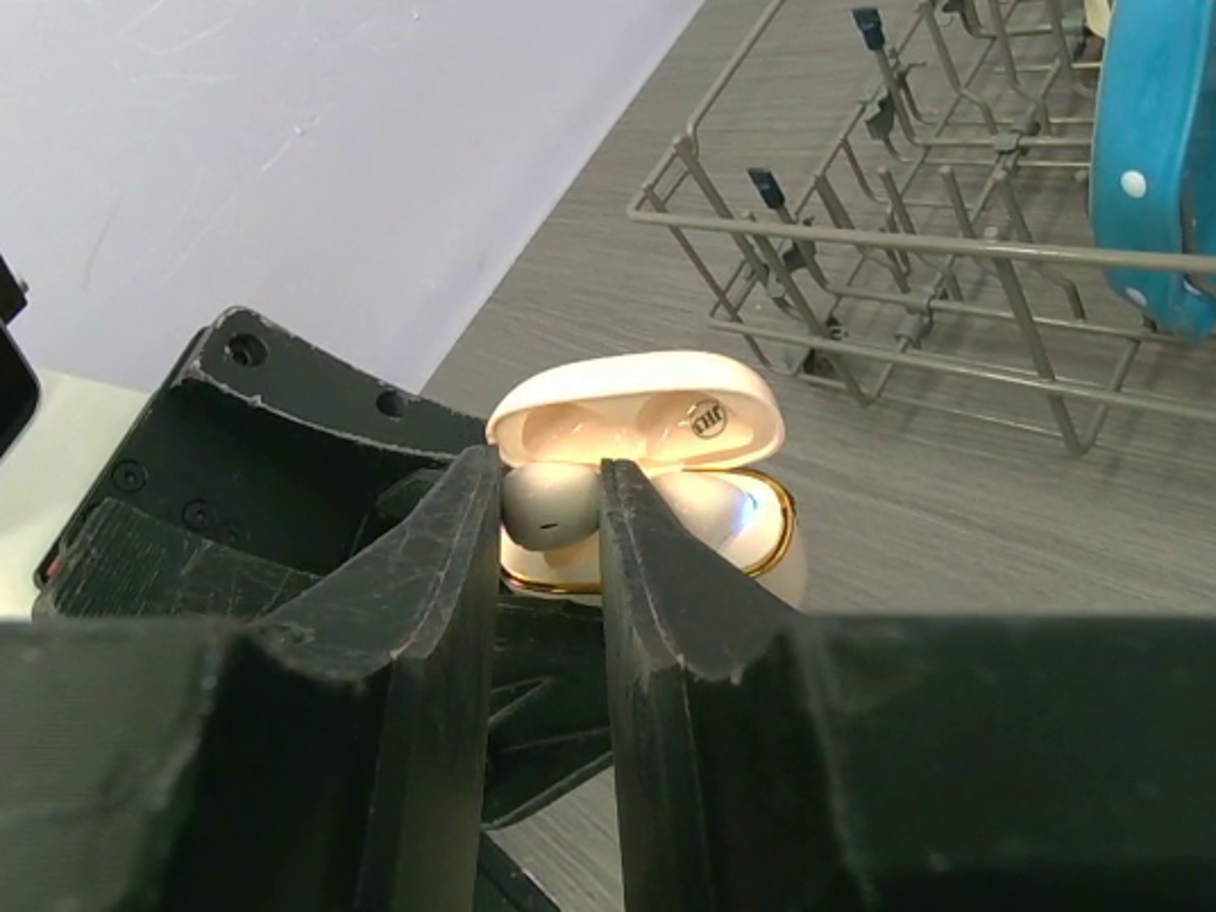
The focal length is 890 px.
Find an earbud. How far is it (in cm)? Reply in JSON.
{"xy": [547, 495], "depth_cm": 14.6}
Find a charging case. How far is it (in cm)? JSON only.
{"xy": [693, 414], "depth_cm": 14.7}
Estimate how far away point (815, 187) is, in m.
0.428
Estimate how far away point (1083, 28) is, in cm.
45.9
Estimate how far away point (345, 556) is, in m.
0.188
